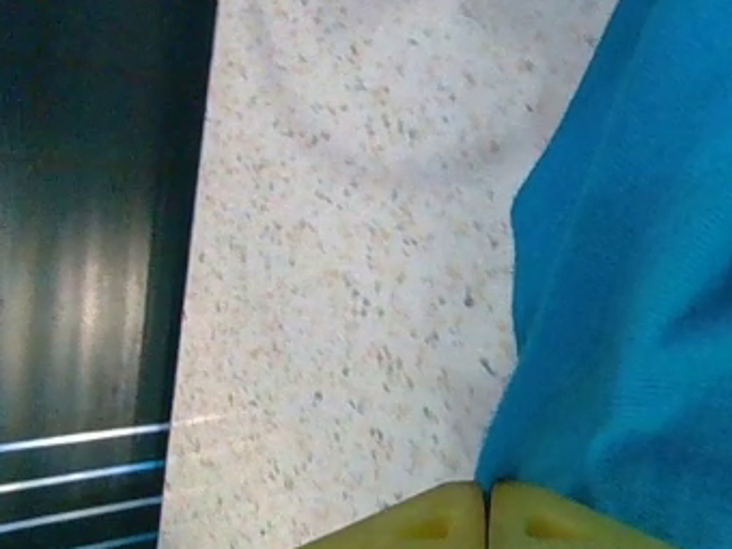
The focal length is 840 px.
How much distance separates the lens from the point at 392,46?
24.2cm

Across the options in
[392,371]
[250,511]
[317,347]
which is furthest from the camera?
[250,511]

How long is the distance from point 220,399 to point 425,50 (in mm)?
169

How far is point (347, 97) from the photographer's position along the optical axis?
0.262 m

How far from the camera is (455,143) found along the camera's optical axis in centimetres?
22.2

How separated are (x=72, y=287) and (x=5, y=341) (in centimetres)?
3.2

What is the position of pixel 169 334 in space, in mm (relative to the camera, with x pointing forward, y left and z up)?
(394, 88, -27)

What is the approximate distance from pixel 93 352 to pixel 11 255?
0.181ft

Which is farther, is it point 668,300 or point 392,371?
point 392,371

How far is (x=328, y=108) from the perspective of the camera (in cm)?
27.1

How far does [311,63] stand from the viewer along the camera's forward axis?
0.279 metres

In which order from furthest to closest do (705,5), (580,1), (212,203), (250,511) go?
(212,203) → (250,511) → (580,1) → (705,5)

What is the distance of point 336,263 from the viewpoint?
26.9cm

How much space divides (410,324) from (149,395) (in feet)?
0.641

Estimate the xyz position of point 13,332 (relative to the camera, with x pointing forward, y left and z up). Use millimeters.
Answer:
(357, 140, -23)

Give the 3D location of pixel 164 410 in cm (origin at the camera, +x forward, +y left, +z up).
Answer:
(40.2, 9.1, -6.2)

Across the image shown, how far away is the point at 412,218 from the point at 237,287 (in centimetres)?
10.7

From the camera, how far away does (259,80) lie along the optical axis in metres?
0.307

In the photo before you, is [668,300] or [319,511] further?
[319,511]

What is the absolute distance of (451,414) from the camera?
22.7cm

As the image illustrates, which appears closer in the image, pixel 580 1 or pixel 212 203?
pixel 580 1

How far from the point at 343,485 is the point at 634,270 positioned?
167mm

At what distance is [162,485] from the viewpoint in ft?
1.350
